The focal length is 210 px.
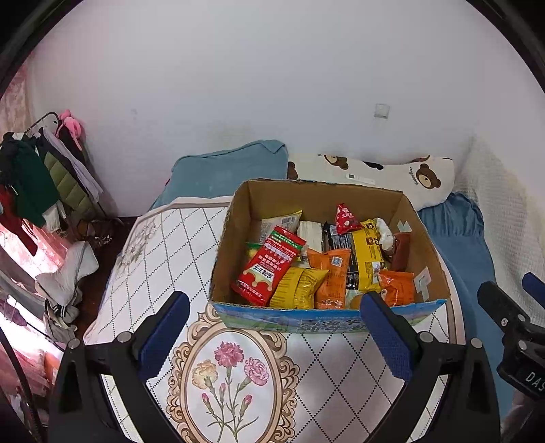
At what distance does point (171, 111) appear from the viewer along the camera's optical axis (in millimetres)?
972

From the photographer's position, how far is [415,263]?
1.042ft

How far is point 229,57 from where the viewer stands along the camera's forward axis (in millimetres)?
743

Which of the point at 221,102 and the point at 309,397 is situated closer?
the point at 309,397

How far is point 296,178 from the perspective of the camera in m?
1.03

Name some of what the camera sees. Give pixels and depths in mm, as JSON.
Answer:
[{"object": "cardboard box", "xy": [422, 238], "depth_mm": 304}]

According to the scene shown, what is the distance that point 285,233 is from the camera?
0.36 metres

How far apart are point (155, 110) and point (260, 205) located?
1.10m

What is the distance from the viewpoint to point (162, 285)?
0.35 metres

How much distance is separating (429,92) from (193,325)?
4.493 feet

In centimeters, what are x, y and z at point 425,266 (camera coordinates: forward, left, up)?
(28.6, -25.8, -6.1)

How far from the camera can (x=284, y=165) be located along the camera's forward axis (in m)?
1.06

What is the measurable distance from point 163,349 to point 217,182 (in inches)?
42.59

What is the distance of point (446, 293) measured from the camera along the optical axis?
217mm

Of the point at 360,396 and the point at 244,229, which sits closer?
the point at 360,396

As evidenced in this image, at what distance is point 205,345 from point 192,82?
1164 mm

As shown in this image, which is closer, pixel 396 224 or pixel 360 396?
pixel 360 396

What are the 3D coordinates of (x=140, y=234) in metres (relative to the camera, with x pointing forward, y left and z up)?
(0.476, 0.356, -0.008)
